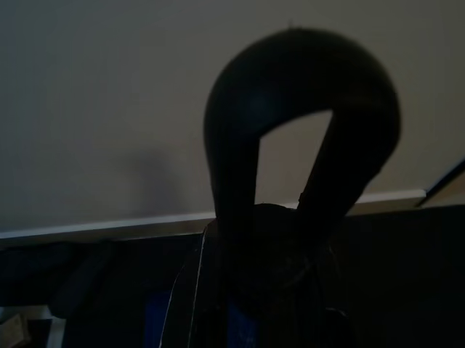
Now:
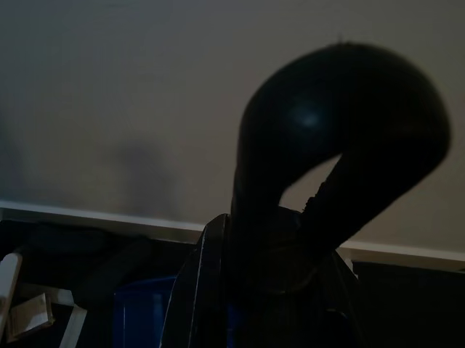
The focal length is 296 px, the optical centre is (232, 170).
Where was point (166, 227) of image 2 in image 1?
[124, 226]
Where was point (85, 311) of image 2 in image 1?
[64, 321]
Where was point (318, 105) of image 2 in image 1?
on the gripper
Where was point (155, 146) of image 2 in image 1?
[66, 152]
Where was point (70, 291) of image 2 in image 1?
[46, 306]
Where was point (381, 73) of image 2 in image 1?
on the gripper
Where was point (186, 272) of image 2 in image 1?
on the gripper
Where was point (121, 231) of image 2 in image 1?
[85, 239]
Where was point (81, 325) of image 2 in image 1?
[61, 335]
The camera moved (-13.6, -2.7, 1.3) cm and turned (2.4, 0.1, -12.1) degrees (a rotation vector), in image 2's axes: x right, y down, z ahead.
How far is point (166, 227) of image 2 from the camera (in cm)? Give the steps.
Match in image 1: (124, 226)
Lens distortion: small
Without the rotation = (124, 226) rotated by (-2.4, -0.1, 12.1) degrees = (112, 215)
Parallax in x = 112 − 166 = -54 px
Pixels from centre = 112 − 232 = -120 px
Depth = (focal length × move right − pixels from centre × move ahead) ÷ parallax = (296 × (-13.6) − (-120) × 1.3) ÷ (-54) = (-4025.6 − (-156)) ÷ (-54) = -3869.6 ÷ (-54) = 71.7 cm
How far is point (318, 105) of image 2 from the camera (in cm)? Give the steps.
Match in image 1: it moves with the camera, so can't triangulate
Depth by eye ≈ 4.2 cm
